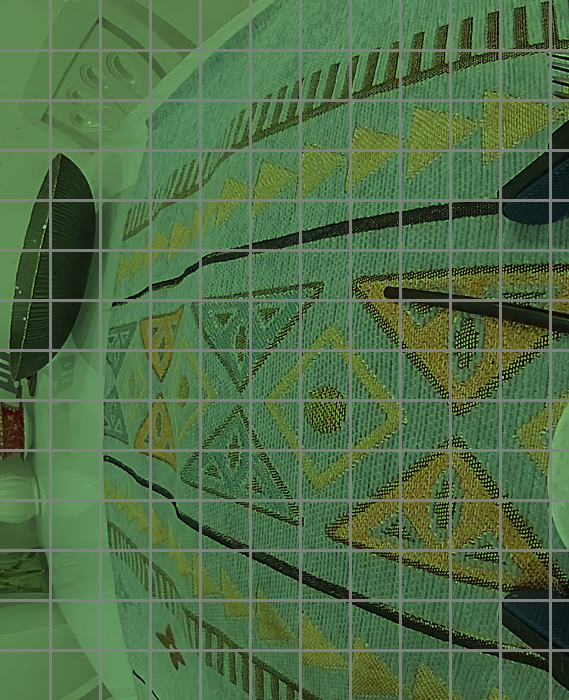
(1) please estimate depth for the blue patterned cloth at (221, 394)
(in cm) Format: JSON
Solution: {"estimate_cm": 20.1}
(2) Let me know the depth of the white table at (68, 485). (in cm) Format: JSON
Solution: {"estimate_cm": 49.4}
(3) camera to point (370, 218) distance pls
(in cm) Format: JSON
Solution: {"estimate_cm": 14.5}
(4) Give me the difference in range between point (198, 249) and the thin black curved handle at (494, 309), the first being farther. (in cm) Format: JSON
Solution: {"estimate_cm": 13.3}
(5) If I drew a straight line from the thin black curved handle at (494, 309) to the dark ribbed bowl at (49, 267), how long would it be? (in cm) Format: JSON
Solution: {"estimate_cm": 39.9}
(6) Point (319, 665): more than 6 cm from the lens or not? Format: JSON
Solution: {"estimate": true}
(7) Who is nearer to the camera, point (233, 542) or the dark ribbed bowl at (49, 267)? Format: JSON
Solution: {"estimate": "point (233, 542)"}
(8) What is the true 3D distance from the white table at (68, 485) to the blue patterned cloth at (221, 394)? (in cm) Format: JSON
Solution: {"estimate_cm": 41.8}
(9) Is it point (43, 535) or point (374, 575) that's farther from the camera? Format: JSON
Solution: {"estimate": "point (43, 535)"}
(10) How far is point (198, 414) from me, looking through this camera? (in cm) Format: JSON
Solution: {"estimate_cm": 21.5}
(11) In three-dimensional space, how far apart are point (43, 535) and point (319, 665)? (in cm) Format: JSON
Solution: {"estimate_cm": 79.3}
